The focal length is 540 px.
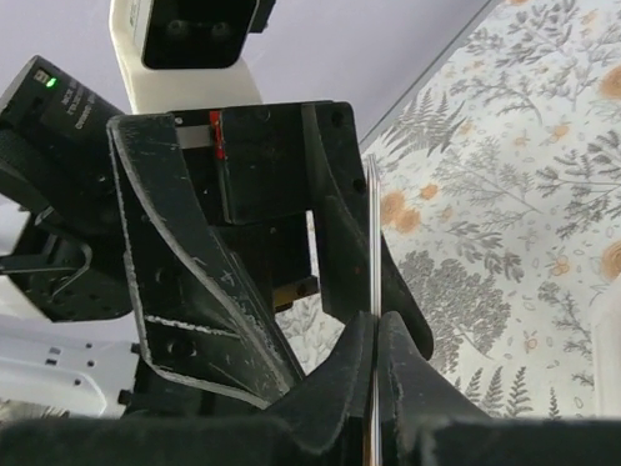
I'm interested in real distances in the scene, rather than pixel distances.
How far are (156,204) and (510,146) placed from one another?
410 mm

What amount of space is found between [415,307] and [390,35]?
24.08 inches

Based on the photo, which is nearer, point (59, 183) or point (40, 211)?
point (59, 183)

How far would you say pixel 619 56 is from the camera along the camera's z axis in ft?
1.54

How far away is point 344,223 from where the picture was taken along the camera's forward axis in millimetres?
228

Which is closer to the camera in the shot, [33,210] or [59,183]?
[59,183]

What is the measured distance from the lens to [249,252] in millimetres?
240

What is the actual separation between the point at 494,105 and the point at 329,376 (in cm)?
52.8

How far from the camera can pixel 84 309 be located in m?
0.35

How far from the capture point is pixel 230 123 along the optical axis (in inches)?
8.89

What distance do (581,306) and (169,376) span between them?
0.30 metres

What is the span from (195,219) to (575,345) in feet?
0.99

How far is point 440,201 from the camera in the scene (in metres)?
0.55

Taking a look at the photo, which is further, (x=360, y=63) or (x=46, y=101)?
(x=360, y=63)

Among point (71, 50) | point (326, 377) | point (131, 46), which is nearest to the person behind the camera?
point (326, 377)

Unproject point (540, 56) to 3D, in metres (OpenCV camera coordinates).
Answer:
(0.240, -0.185, 0.545)

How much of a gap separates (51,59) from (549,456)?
711 mm

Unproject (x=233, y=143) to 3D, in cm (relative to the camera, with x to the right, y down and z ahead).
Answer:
(-3.0, -3.6, 22.7)

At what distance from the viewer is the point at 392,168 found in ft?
2.08

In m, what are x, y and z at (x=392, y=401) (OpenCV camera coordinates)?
(0.013, 0.026, 0.082)

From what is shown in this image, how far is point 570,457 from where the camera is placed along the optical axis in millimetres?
29

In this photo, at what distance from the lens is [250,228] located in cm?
23.8

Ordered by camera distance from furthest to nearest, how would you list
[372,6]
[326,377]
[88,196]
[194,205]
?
[372,6] > [88,196] > [194,205] > [326,377]
